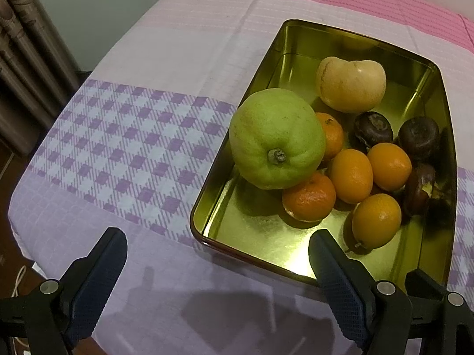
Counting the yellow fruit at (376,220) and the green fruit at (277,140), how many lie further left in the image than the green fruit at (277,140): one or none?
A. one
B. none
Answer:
B. none
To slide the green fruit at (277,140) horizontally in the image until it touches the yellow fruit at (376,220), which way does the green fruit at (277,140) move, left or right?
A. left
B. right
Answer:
B. right
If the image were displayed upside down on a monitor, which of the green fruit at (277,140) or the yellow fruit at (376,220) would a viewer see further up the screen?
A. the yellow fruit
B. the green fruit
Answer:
A. the yellow fruit
